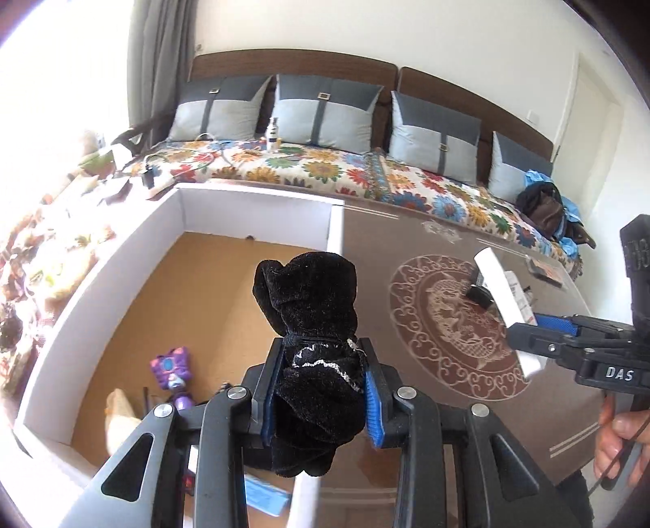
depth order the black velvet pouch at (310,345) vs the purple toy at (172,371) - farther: purple toy
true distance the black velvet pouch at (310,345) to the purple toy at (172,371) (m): 0.228
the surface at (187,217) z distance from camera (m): 0.430
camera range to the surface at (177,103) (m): 1.104
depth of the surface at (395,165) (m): 1.124
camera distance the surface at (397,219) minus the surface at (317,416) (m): 0.513
